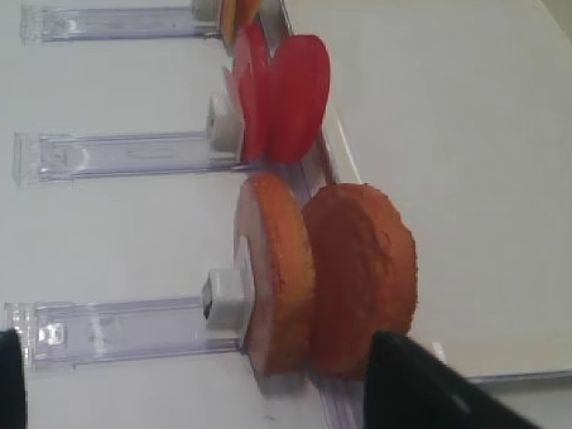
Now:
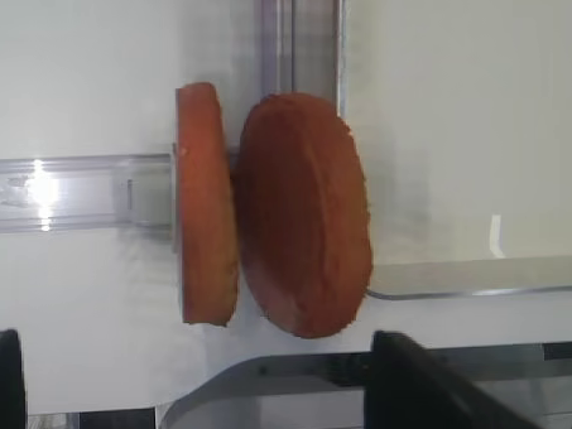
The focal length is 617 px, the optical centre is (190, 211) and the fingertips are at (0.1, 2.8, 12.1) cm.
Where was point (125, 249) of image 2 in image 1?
[201, 366]
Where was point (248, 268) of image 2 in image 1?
[311, 345]
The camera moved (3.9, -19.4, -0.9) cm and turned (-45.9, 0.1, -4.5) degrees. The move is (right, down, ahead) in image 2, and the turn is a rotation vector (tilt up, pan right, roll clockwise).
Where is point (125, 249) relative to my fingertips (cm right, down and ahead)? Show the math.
Same point in image 1: (201, 366)
Lens distortion: small
With the camera's turn undone = (201, 366) rotated by (45.9, -0.1, 4.5) degrees = (210, -170)
Shift in y = -170 - 249 = -419 px
Pixels from centre = -170 - 211 = -381 px
Depth = (focal length * move down - pixels from centre * move ahead) / shift = (617 * (-19.4) - (-381) * (-0.9)) / (-419) = (-11969.8 - 342.9) / (-419) = -12312.7 / (-419) = 29.4 cm
Right of the camera = (x - centre x) * depth / focal length = (125 - 190) * 29.4 / 617 = -3.1 cm
Down from the camera = (y - centre y) * depth / focal length = (249 - 211) * 29.4 / 617 = 1.8 cm
Offset = (right, down, depth) - fingertips = (-3.1, 1.8, 29.4) - (0.1, 2.8, 12.1) = (-3.2, -1.0, 17.3) cm
Would the fingertips close on that exact spot? no
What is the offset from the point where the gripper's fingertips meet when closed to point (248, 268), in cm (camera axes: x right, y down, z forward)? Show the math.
Same point in image 1: (311, 345)
Lens distortion: small
With the camera's turn undone = (311, 345) rotated by (45.9, -0.1, 4.5) degrees = (340, -187)
Shift in y = -187 - 268 = -455 px
Pixels from centre = -187 - 211 = -398 px
Depth = (focal length * move down - pixels from centre * move ahead) / shift = (617 * (-19.4) - (-398) * (-0.9)) / (-455) = (-11969.8 - 358.2) / (-455) = -12328 / (-455) = 27.1 cm
Right of the camera = (x - centre x) * depth / focal length = (248 - 190) * 27.1 / 617 = 2.5 cm
Down from the camera = (y - centre y) * depth / focal length = (268 - 211) * 27.1 / 617 = 2.5 cm
Offset = (right, down, depth) - fingertips = (2.5, 2.5, 27.1) - (0.1, 2.8, 12.1) = (2.4, -0.3, 15.0) cm
Would the fingertips close on that exact spot? no
